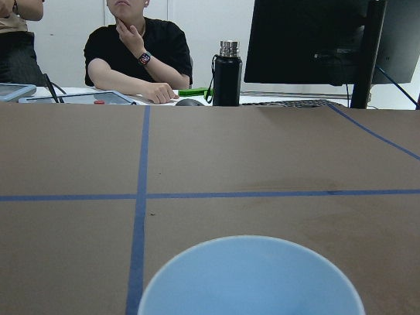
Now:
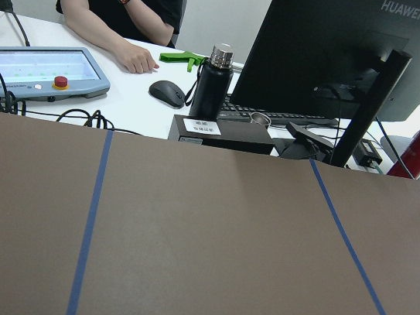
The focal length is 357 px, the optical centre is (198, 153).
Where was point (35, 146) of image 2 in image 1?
[89, 113]
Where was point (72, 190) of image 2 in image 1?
[125, 128]
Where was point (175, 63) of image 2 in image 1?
[193, 96]
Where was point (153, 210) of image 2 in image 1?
[196, 132]
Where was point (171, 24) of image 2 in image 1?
[186, 74]
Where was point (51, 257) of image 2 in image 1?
[117, 153]
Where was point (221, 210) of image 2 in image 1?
[256, 130]
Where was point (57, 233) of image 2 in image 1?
[119, 144]
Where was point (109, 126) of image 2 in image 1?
hidden
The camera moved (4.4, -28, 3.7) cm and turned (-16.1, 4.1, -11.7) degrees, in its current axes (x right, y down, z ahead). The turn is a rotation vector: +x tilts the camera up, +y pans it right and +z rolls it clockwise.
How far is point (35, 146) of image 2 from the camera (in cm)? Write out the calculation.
Same point in image 1: (89, 113)
Lens distortion: small
With the camera's turn undone = (89, 113) rotated by (16.1, -4.1, 11.7) degrees = (72, -24)
Parallax in y = -24 - 146 = -170 px
Pixels from centre = -24 - 153 = -177 px
Depth = (focal length · move down - pixels from centre · move ahead) / parallax = (357 · (-28) - (-177) · 3.7) / (-170) = (-9996 - (-654.9)) / (-170) = -9341.1 / (-170) = 54.9 cm
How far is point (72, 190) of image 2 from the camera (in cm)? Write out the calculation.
Same point in image 1: (125, 128)
Lens distortion: small
With the camera's turn undone = (125, 128) rotated by (16.1, -4.1, 11.7) degrees = (110, 3)
Parallax in y = 3 - 190 = -187 px
Pixels from centre = 3 - 153 = -150 px
Depth = (focal length · move down - pixels from centre · move ahead) / parallax = (357 · (-28) - (-150) · 3.7) / (-187) = (-9996 - (-555)) / (-187) = -9441 / (-187) = 50.5 cm
